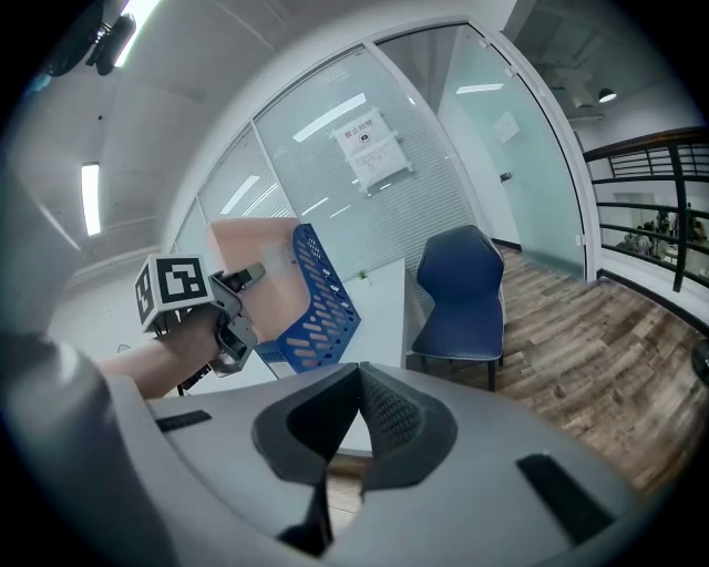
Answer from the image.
Relative to the camera, point 263,214 sits at a depth of 120.6 cm.
The distance from the camera to point 254,185 comes out to 114.3 cm.
The extra depth of point 466,248 over point 263,254 is 43.0 cm.
Between point 431,206 and point 213,330, the greater distance from the camera belongs to point 431,206.
